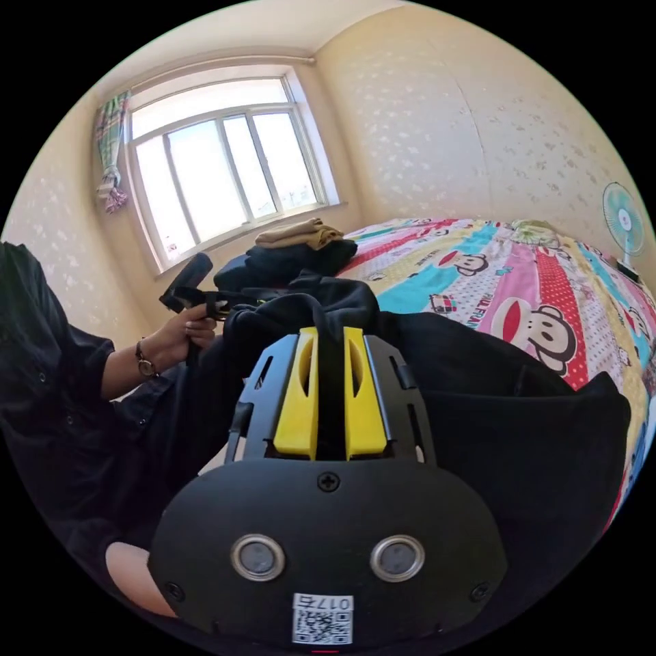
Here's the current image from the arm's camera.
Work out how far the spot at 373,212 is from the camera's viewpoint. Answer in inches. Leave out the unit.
69
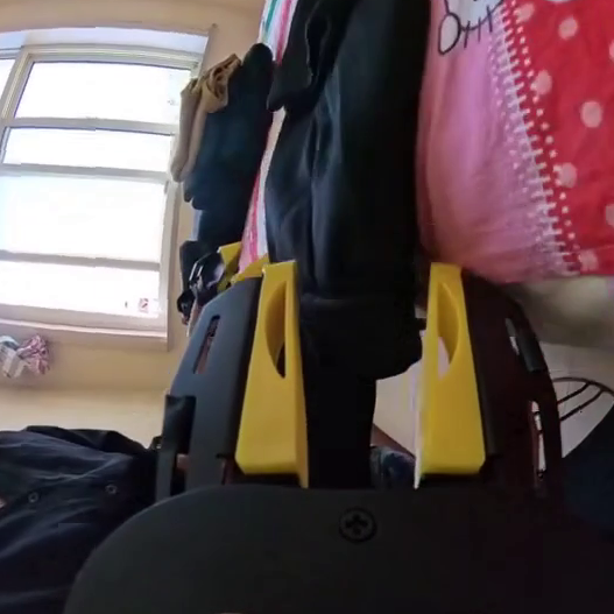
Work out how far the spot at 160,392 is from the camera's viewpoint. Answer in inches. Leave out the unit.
68
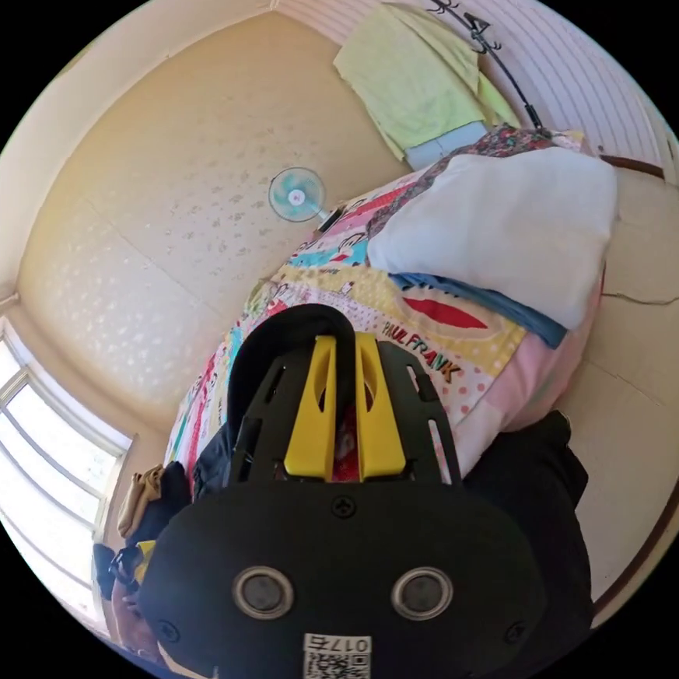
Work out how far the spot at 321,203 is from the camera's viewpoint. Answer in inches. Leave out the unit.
51
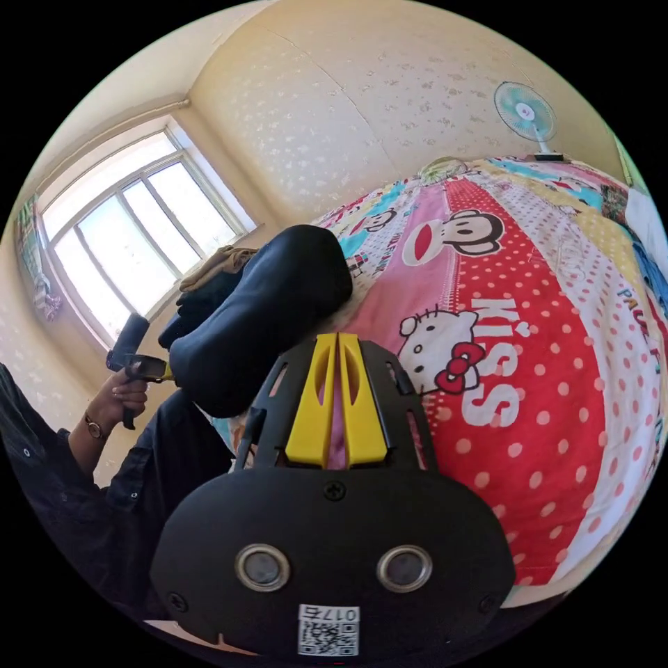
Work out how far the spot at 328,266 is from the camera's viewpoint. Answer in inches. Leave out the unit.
8
